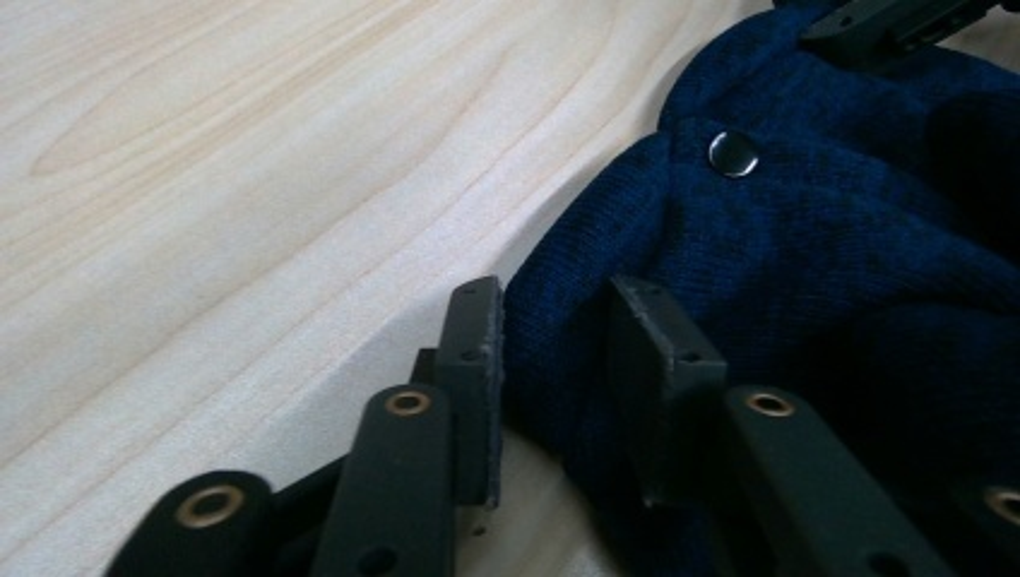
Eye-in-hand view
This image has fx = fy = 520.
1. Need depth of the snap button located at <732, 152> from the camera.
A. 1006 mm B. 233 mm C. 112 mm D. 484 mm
C
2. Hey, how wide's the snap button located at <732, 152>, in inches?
0.4 in
